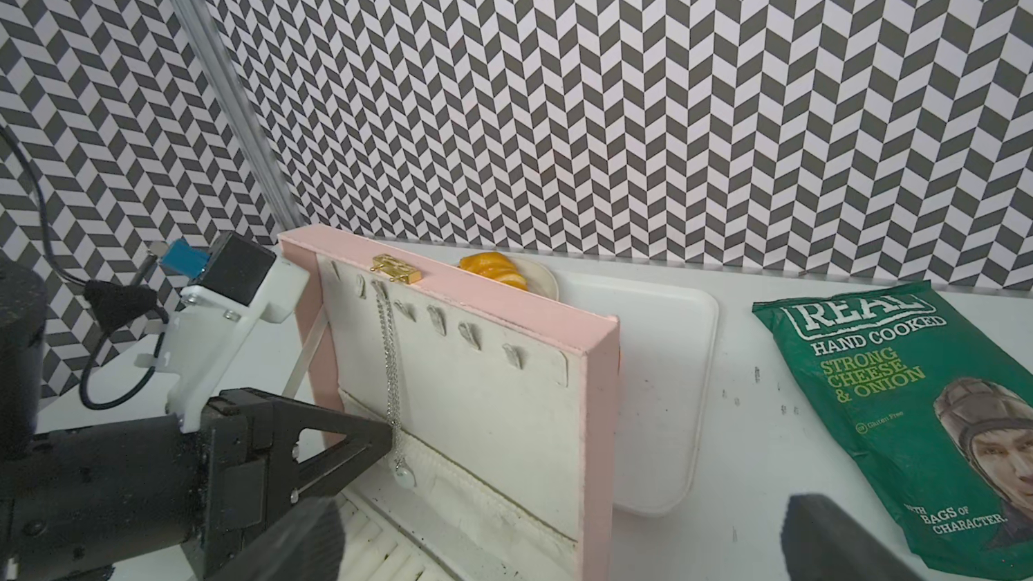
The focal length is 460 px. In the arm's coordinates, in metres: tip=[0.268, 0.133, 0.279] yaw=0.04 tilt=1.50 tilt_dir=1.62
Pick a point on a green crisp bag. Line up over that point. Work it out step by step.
Green crisp bag: at (1007, 490)
Spot straight below the gripper: below the picture
Gap right in the picture: about 0.283 m
Gap up in the picture: about 0.135 m
Picture right, in the arm's axes = (cos(yaw), sin(yaw)) = (cos(0.04), sin(0.04)) = (0.999, 0.040)
Picture up, in the arm's axes = (-sin(yaw), cos(yaw)) = (-0.040, 0.999)
Move = gap right * picture right + gap up * picture up = 0.283 * (0.999, 0.040) + 0.135 * (-0.040, 0.999) = (0.277, 0.146) m
New position = tip + move = (0.268, 0.133) + (0.277, 0.146) = (0.545, 0.279) m
Distance to move = sqrt(0.277^2 + 0.146^2) = 0.313 m
Lined up before the move (within 0.02 m)? 0.313 >= 0.02, so no
